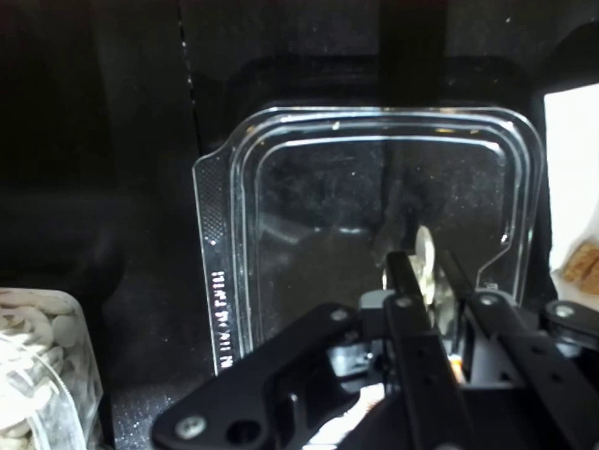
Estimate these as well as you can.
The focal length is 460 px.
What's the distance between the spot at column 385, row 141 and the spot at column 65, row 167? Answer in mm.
125 millimeters.
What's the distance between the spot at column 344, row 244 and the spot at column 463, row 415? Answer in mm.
125 millimeters.
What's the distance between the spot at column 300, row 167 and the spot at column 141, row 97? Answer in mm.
64 millimeters.
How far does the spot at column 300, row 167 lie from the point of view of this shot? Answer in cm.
18.5 centimeters.
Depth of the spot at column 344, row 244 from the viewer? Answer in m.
0.197 meters.
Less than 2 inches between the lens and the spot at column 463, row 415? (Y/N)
N.
